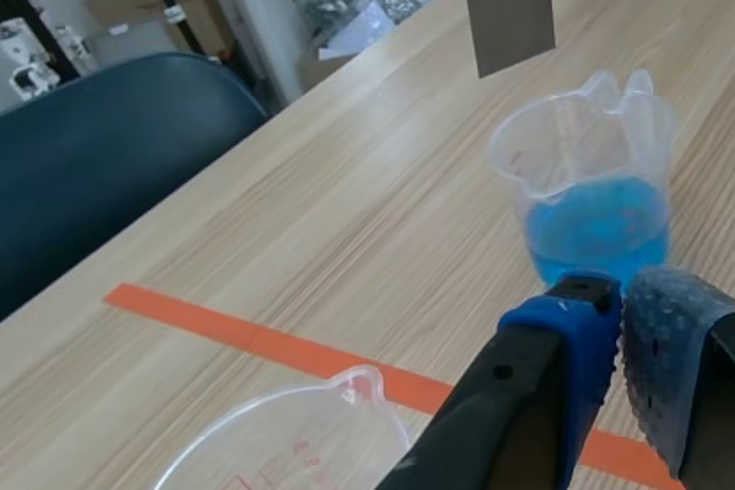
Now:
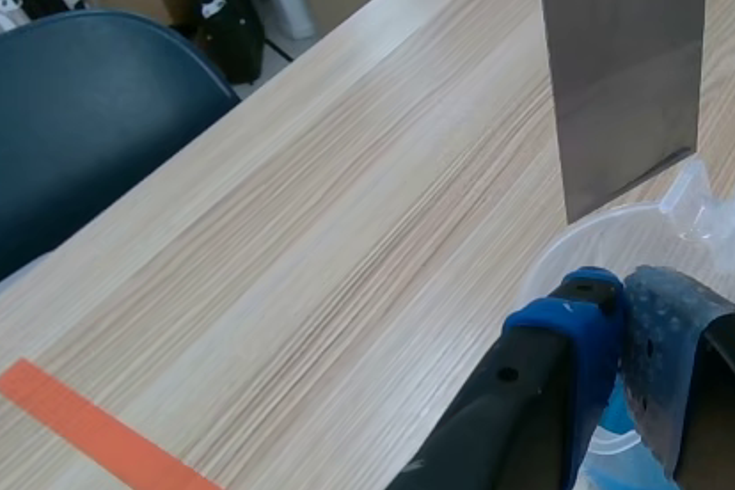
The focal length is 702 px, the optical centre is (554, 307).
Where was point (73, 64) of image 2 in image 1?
[147, 92]
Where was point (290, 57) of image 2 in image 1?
hidden
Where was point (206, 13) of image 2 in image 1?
hidden
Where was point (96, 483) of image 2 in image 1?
[190, 342]
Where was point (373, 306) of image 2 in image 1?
[388, 221]
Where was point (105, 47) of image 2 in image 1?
[171, 78]
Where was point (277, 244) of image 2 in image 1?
[313, 195]
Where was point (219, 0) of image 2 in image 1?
hidden
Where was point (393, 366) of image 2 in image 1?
[405, 253]
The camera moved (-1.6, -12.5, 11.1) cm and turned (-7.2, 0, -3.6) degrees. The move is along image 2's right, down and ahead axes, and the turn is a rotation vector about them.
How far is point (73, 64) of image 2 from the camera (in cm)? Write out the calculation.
Same point in image 1: (147, 92)
Lens distortion: too large to triangulate
Depth: about 48.6 cm
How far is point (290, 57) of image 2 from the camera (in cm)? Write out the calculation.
Same point in image 1: hidden, so can't triangulate
Depth: about 208.5 cm
